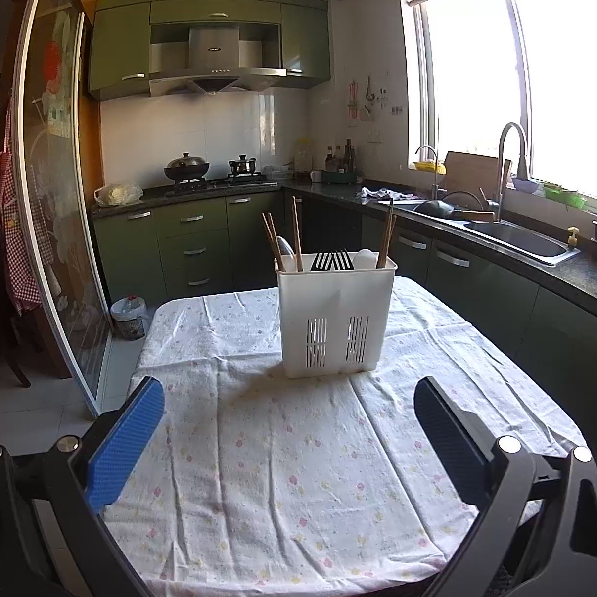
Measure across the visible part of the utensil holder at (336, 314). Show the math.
Real size ≈ 13.5 cm
Edge pixels: (280, 317), (388, 310)
Size in the image = √((388 - 280)² + (317 - 310)²) = 108 px
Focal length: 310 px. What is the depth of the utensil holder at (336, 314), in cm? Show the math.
Depth = focal length × real size / size in the image = 310 × 13.5 / 108 = 38.8 cm
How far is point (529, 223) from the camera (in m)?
0.943
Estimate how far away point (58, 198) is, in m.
1.071
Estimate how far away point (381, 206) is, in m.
1.167
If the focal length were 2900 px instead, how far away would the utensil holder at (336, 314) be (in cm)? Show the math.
Depth = focal length × real size / size in the image = 2900 × 13.5 / 108 = 362.5 cm
